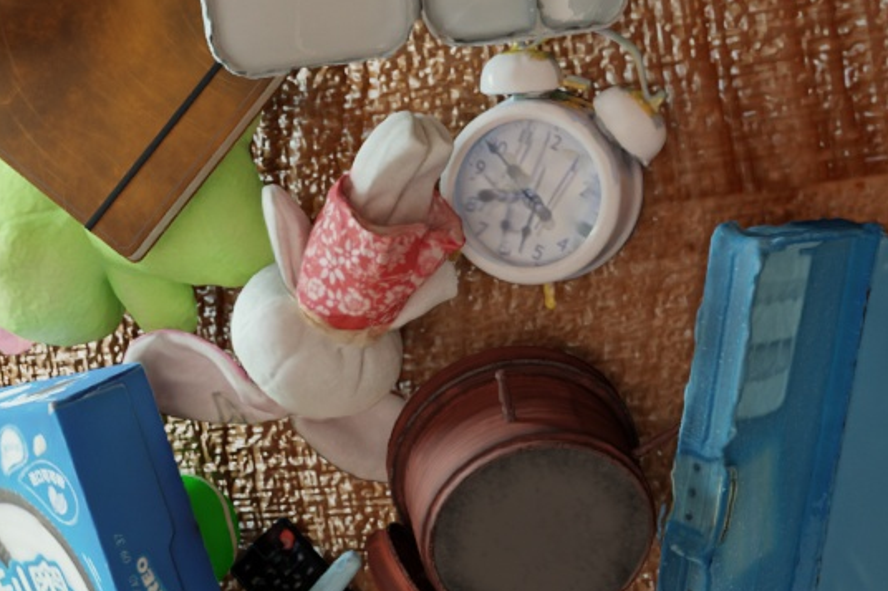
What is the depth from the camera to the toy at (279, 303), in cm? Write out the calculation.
Edges: (434, 118), (312, 448)
Real size parallel to the image plane: about 15.9 cm
Apparent size = sqrt((434 - 312)^2 + (448 - 118)^2) = 352 px
Focal length: about 1520 px
Distance from the camera = focal length * real size / apparent size = 1520 * 15.9 / 352 = 68.7 cm
